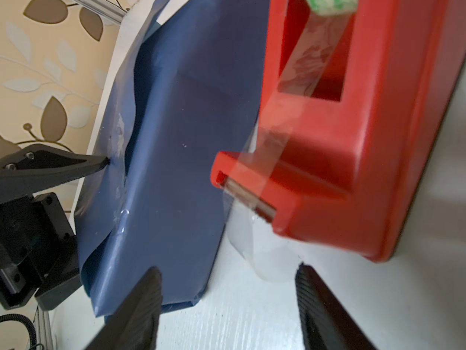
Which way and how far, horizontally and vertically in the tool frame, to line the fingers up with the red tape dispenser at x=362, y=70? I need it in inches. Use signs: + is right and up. 1.7, 2.8
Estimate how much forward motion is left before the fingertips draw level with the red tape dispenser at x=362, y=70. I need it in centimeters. 1.7
